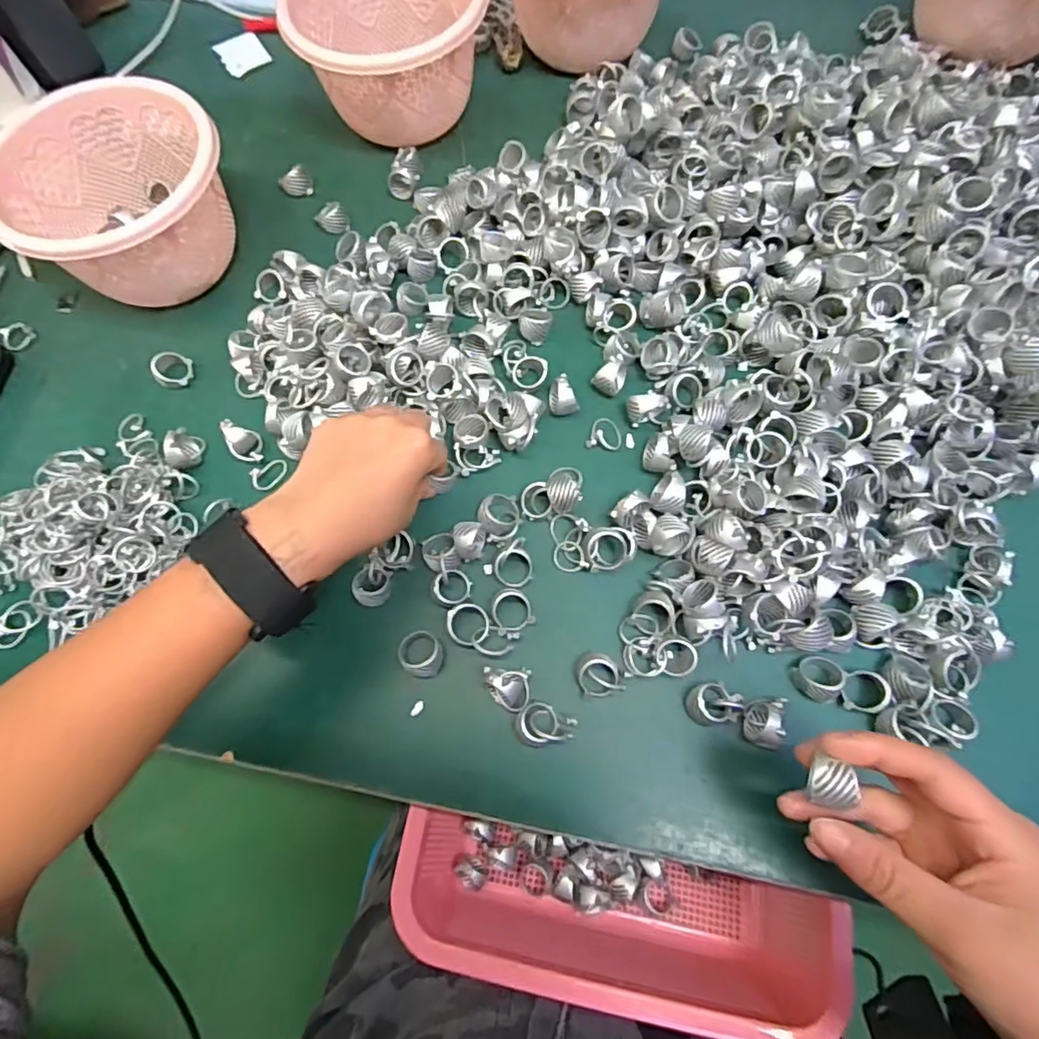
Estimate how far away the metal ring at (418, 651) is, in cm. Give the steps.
Endpoints: (421, 630), (421, 678)
Real size ≈ 2.8 cm
Size in pixels = 678 − 630 = 48 px
Focal length ≈ 570 px
Distance = focal length × real size ÷ size in pixels = 570 × 2.8 ÷ 48 = 33.2 cm
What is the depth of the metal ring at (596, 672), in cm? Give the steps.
Endpoints: (575, 675), (623, 675)
Real size ≈ 2.7 cm
Size in pixels = 623 − 575 = 48 px
Distance = focal length × real size ÷ size in pixels = 570 × 2.7 ÷ 48 = 32.1 cm
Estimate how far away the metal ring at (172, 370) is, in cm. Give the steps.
Endpoints: (149, 370), (195, 370)
Real size ≈ 3.2 cm
Size in pixels = 195 − 149 = 46 px
Distance = focal length × real size ÷ size in pixels = 570 × 3.2 ÷ 46 = 39.7 cm
